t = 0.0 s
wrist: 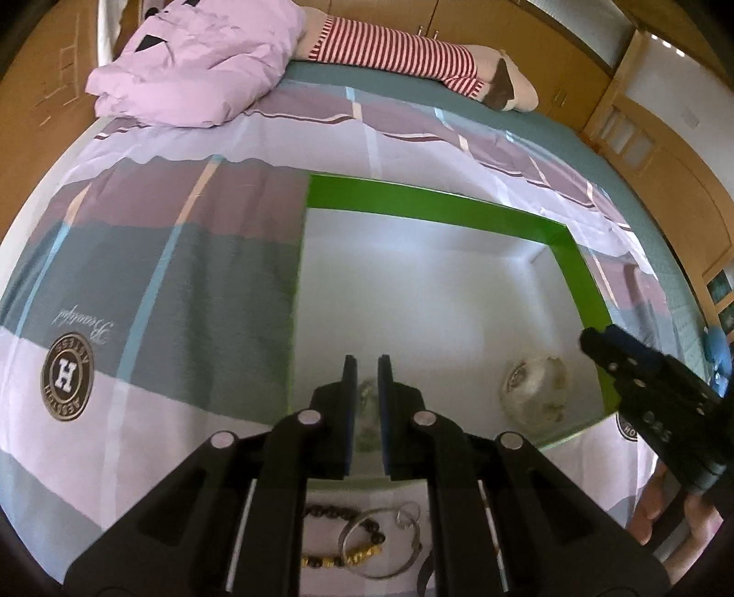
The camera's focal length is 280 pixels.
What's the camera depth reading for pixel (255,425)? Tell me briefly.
The distance between the lens and pixel (255,425) is 0.161 m.
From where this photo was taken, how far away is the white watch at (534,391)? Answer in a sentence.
The white watch at (534,391) appears at a camera distance of 0.182 m.
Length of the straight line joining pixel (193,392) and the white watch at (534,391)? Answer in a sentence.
The white watch at (534,391) lies at a distance from pixel (193,392) of about 0.250 m.
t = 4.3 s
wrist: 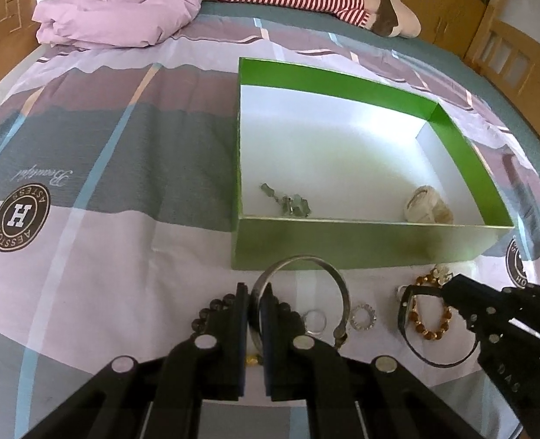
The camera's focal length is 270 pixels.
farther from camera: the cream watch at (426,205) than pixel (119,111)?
nope
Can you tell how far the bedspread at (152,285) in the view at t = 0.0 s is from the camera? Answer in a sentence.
The depth of the bedspread at (152,285) in the view at t = 0.0 s is 0.190 m.
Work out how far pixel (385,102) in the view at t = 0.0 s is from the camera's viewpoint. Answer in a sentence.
Pixel (385,102) in the view at t = 0.0 s is at a depth of 0.463 m.
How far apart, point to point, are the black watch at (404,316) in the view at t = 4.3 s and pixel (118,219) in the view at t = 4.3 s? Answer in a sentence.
Measured in 3D, the distance from the black watch at (404,316) in the view at t = 4.3 s to pixel (118,219) in the view at t = 4.3 s is 0.246 m.
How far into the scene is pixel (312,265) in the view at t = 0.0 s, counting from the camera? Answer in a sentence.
Pixel (312,265) in the view at t = 0.0 s sits 0.234 m from the camera.
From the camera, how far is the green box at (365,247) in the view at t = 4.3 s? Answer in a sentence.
The green box at (365,247) in the view at t = 4.3 s has a depth from the camera of 0.176 m.
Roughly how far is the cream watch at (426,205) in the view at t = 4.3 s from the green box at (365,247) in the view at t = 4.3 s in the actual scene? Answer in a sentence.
Between the cream watch at (426,205) in the view at t = 4.3 s and the green box at (365,247) in the view at t = 4.3 s, the distance is 0.095 m.
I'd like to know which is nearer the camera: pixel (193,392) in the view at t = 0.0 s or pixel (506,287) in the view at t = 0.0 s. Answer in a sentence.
Between pixel (193,392) in the view at t = 0.0 s and pixel (506,287) in the view at t = 0.0 s, the one closer to the camera is pixel (193,392) in the view at t = 0.0 s.
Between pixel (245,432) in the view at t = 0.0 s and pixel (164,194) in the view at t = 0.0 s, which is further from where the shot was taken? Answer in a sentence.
Of pixel (164,194) in the view at t = 0.0 s and pixel (245,432) in the view at t = 0.0 s, the more remote from the camera is pixel (164,194) in the view at t = 0.0 s.
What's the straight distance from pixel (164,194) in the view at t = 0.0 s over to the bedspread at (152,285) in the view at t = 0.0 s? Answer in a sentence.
The actual distance between pixel (164,194) in the view at t = 0.0 s and the bedspread at (152,285) in the view at t = 0.0 s is close to 0.121 m.
